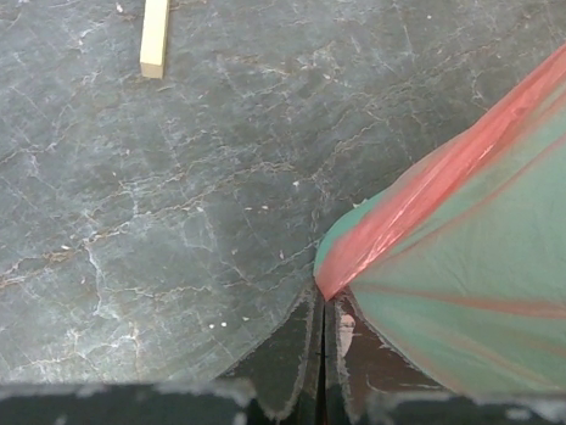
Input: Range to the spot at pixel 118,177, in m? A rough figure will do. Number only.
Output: 0.33
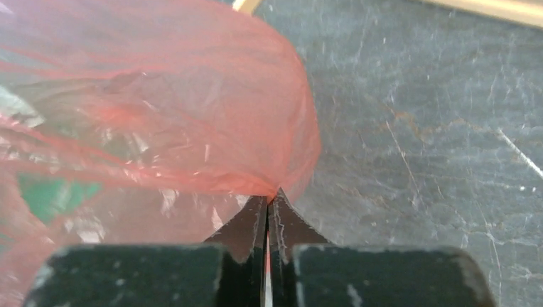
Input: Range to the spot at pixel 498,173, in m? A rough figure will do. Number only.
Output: 0.24
